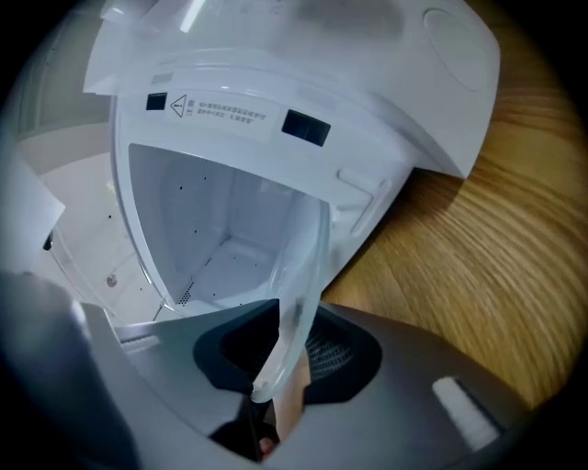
Need depth of the point at (328, 286) from the camera.
[A] 15.0 cm
[B] 29.8 cm
[C] 41.9 cm
[D] 21.1 cm
Answer: A
If you measured straight from the point at (405, 236) to the point at (199, 288) with a ruler, what would you get?
[A] 35.2 cm
[B] 70.9 cm
Answer: A
Depth of the point at (229, 183) from the viewer?
[A] 15.0 cm
[B] 7.1 cm
[C] 3.4 cm
[D] 31.6 cm
Answer: D
What's the distance from my viewpoint to the point at (201, 183)?
[A] 31.5 cm
[B] 22.2 cm
Answer: B
How far off is the point at (170, 288) from whoever took this picture?
[A] 18.4 cm
[B] 11.0 cm
Answer: A
Please tell me the depth of the point at (199, 288) as seen from the camera.
[A] 16.3 cm
[B] 64.0 cm
[C] 25.7 cm
[D] 40.5 cm
Answer: C
